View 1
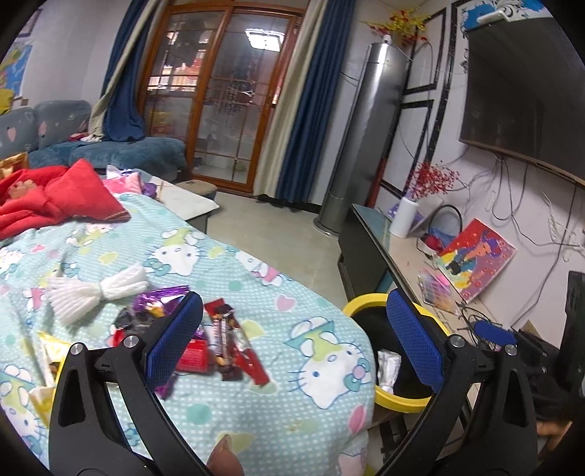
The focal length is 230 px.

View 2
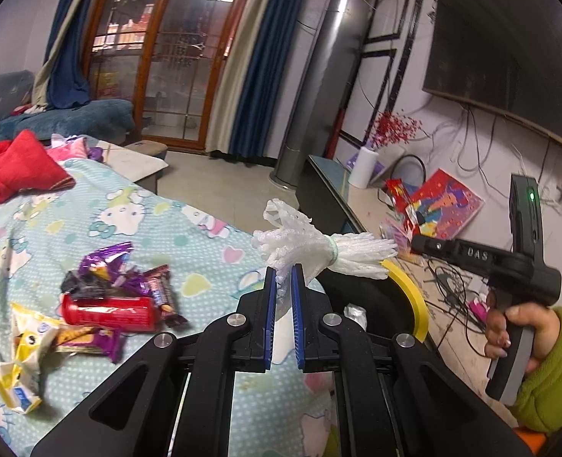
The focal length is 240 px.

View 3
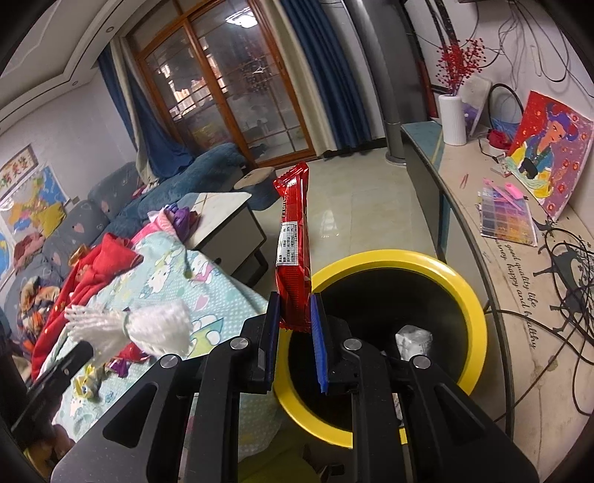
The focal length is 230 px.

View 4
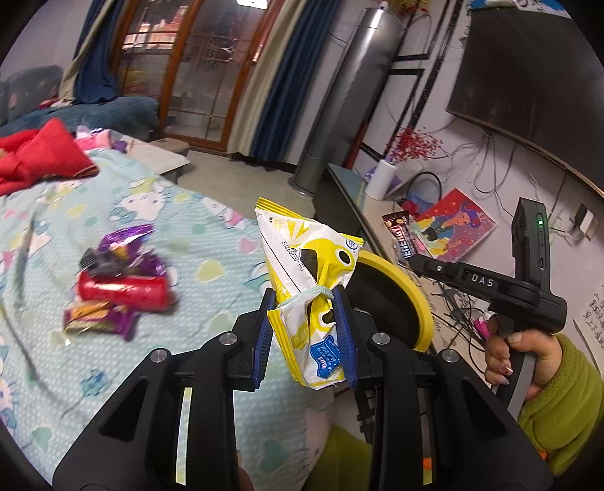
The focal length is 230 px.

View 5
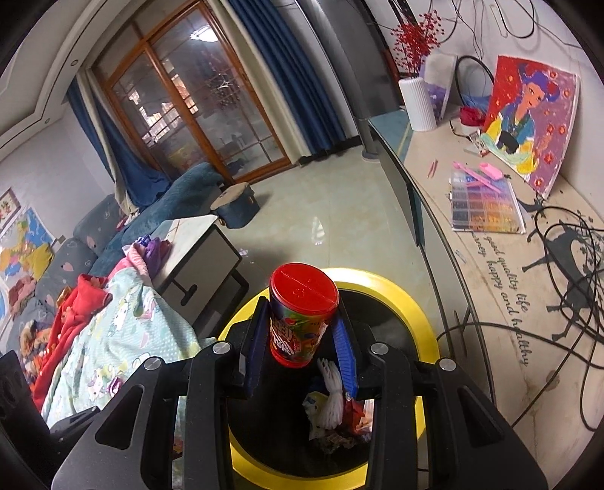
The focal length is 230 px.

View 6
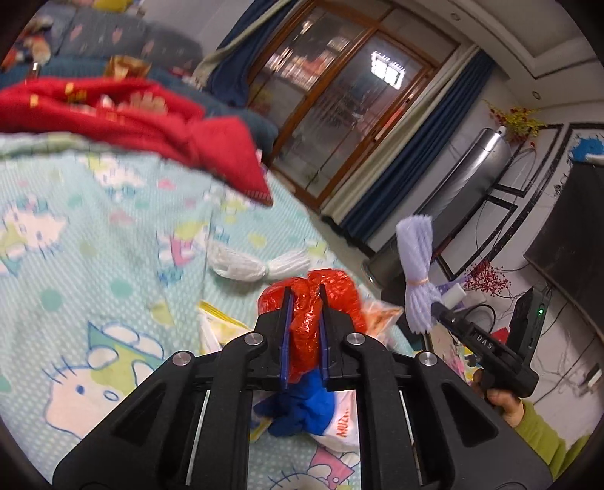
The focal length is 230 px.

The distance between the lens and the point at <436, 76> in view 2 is 73 cm.
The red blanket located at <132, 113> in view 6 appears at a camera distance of 29 cm.
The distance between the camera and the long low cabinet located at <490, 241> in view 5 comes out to 28 cm.
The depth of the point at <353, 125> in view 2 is 167 cm.
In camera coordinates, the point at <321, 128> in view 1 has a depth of 189 cm.
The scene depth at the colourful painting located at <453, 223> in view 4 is 81 cm.
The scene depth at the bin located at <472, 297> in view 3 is 21 cm.
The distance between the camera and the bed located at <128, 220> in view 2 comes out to 29 cm.
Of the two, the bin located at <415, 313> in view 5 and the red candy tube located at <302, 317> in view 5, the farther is the bin.
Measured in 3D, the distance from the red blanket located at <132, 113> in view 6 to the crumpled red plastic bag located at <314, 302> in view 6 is 45 cm.
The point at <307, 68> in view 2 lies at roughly 153 cm from the camera.
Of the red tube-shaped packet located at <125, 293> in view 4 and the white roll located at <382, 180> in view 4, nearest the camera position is the red tube-shaped packet.
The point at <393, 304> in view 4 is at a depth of 48 cm.
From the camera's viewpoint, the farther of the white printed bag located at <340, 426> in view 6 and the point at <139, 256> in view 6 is the point at <139, 256> in view 6.
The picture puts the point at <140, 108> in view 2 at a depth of 185 cm.
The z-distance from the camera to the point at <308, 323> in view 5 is 10 cm.
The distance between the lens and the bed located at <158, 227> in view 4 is 27 cm.
